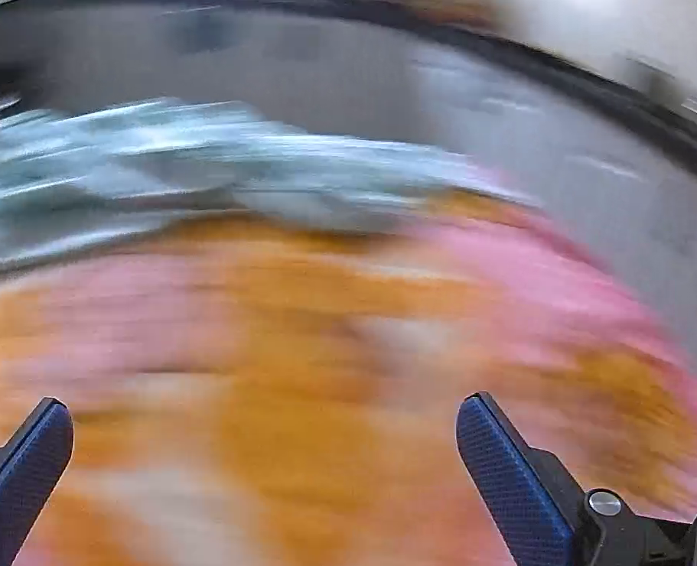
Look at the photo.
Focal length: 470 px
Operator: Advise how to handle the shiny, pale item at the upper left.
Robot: Slow down and get a clearer view first, then grip it gently in case it is thin or fragile.
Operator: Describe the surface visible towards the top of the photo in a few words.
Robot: A smooth grey surface with a dark edge.
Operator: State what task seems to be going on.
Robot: The gripper is moving over a multicoloured item, but the photo is too blurred to tell the exact task.
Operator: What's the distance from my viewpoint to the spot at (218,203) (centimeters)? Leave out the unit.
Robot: 40.9
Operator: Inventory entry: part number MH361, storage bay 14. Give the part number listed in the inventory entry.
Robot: The part number is MH361.
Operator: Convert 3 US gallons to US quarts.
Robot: 3 US gallons is equal to 12 US quarts.
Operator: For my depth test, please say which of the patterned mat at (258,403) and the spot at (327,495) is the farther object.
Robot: patterned mat at (258,403)
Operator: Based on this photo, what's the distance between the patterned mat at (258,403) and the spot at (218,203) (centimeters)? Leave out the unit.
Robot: 21.7
